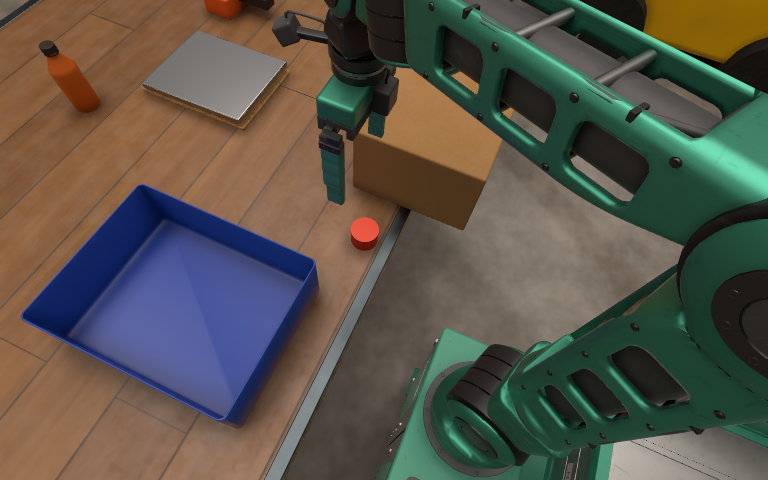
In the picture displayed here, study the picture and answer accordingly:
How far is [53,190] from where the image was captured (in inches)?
35.35

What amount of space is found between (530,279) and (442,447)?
1.190 m

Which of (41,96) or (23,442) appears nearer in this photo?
(23,442)

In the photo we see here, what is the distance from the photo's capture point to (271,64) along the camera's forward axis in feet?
3.504

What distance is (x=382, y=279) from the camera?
5.653ft

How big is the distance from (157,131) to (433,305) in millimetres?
1113

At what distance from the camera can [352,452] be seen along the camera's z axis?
4.672ft

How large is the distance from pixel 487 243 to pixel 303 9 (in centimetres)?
112.0

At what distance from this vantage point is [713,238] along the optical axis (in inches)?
7.62

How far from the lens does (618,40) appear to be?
26.2 centimetres

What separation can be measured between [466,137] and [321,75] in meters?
0.494

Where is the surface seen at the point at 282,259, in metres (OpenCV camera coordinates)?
(-0.185, 0.036, 0.793)

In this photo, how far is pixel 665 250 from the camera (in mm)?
1880

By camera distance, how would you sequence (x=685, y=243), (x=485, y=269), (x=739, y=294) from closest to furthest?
(x=739, y=294), (x=685, y=243), (x=485, y=269)

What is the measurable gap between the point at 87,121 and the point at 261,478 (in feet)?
2.829

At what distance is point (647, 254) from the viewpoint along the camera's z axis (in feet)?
6.116

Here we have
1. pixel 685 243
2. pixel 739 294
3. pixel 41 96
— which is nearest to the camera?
pixel 739 294

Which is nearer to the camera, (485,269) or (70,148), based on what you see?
(70,148)

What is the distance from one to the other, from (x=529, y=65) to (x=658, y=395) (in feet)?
0.782

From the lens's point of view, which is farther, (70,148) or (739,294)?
(70,148)

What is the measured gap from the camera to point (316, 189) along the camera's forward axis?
0.944m

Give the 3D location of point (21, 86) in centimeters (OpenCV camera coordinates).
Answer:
(-85.5, -36.2, 102.4)

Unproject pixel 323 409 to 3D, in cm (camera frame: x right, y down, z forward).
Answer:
(-20.6, 57.8, 148.0)
